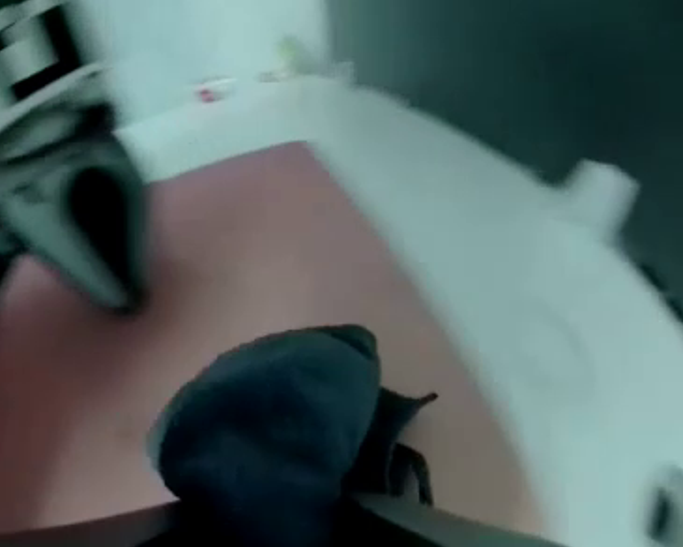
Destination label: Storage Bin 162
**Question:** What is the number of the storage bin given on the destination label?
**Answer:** Bin 162

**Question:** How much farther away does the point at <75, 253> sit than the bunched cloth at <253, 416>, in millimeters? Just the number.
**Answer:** 37

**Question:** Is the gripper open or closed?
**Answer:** It cannot be determined clearly.

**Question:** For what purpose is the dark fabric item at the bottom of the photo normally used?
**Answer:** It appears to be a cloth, which is normally used for wiping or covering things.

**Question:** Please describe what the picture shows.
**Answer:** The blurry picture shows a dark bunched fabric item in front of a pinkish-red mat on a white surface, with part of a grey and black mechanical device at the left.

